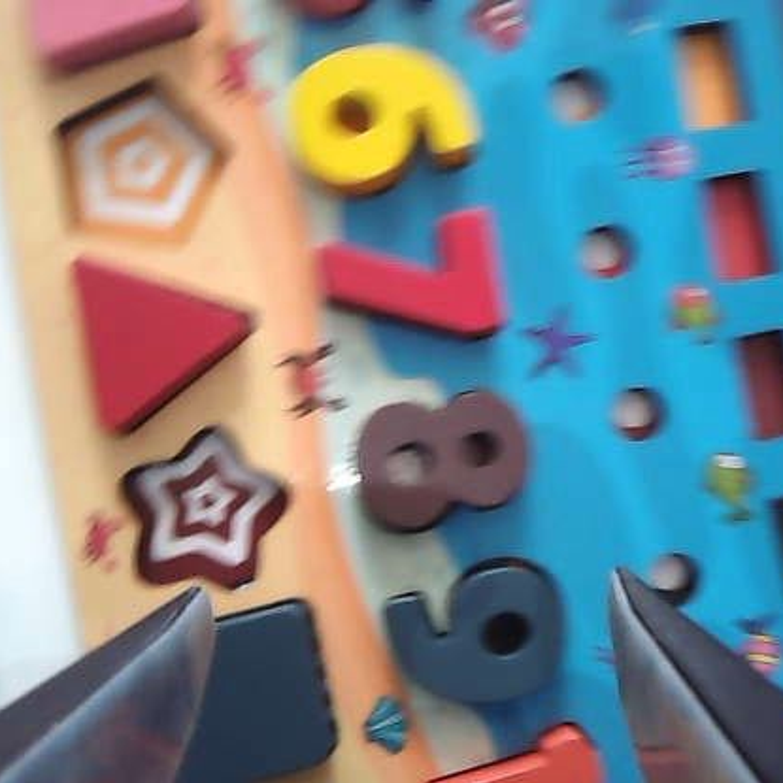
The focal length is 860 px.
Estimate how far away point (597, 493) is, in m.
0.202
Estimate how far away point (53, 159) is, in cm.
19.4
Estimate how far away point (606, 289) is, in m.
0.206
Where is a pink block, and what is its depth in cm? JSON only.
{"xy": [76, 33], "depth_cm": 18.8}
